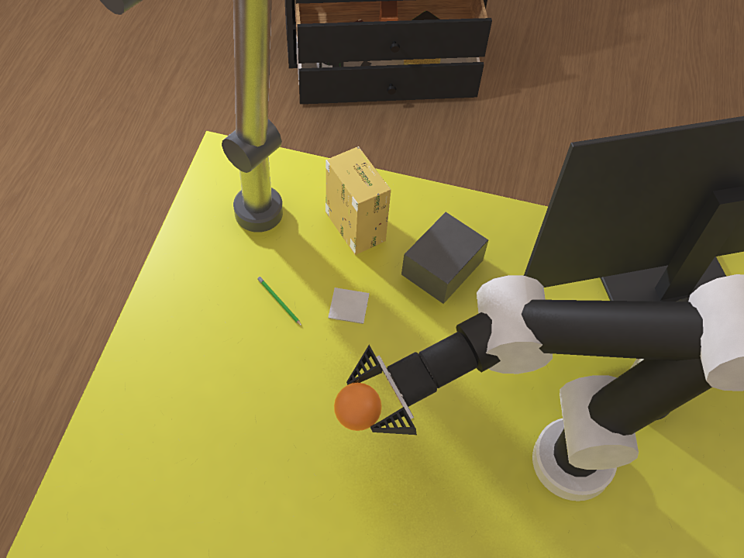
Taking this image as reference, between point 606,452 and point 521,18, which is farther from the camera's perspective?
point 521,18

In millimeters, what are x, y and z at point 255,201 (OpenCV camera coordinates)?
(-200, -133, 1512)

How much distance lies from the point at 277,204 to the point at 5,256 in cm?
110.1

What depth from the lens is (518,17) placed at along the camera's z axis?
2907 mm

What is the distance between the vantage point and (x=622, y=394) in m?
1.133

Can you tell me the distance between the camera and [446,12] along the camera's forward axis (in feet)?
8.680

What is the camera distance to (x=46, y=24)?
278.5 cm

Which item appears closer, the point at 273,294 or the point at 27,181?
the point at 273,294

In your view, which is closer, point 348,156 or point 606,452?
point 606,452

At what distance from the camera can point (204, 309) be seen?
1.472 metres

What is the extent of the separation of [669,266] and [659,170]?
291 mm

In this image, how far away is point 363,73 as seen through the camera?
254.5 cm

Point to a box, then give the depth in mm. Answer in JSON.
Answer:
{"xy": [444, 257], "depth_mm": 1473}

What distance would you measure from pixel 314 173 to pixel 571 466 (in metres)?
0.712

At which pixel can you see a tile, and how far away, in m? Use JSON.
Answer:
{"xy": [349, 305], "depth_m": 1.485}

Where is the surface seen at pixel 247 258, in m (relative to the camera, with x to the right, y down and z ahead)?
(-0.216, -0.036, 1.531)

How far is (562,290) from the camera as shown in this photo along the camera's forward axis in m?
1.526

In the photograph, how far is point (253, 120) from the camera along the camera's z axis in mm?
1335

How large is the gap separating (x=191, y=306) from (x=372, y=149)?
1.212 meters
